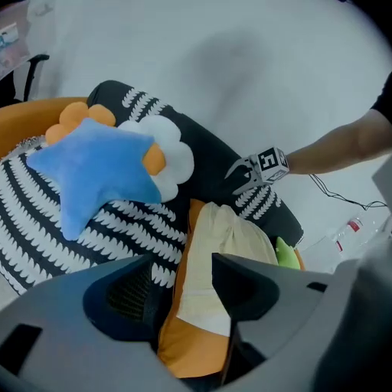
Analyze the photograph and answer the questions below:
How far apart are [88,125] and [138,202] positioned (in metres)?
0.267

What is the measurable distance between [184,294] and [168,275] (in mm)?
76

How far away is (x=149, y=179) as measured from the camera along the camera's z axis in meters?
0.287

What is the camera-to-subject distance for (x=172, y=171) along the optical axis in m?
0.406

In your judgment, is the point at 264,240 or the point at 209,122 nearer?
the point at 264,240

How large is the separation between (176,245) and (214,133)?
470 millimetres

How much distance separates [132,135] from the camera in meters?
0.275

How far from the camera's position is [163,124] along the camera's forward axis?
0.359 metres

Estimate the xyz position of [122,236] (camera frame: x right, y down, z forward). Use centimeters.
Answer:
(-16.4, 9.2, 22.0)

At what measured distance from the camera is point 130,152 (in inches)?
9.98

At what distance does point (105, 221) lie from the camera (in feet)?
0.730

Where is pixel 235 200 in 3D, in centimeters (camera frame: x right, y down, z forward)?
(18.5, 2.3, 53.5)

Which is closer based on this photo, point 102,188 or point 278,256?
point 102,188

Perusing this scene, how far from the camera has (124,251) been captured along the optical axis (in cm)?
20.7

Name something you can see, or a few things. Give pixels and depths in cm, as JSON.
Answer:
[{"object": "shorts", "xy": [230, 237], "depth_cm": 30.7}]

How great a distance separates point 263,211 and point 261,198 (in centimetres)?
8.0

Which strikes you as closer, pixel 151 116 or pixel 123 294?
pixel 123 294

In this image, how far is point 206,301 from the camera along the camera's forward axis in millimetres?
170
